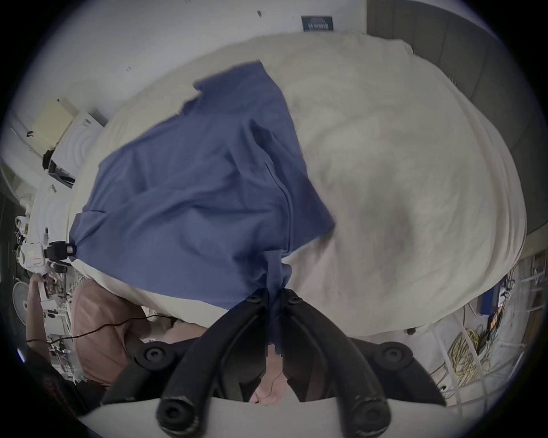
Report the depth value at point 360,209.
I'd estimate 14.2cm.
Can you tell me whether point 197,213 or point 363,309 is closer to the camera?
Should be point 363,309.
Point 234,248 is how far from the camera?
14.9cm or so.
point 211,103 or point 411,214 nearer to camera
The closer one is point 411,214.
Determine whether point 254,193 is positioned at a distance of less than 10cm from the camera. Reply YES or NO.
NO
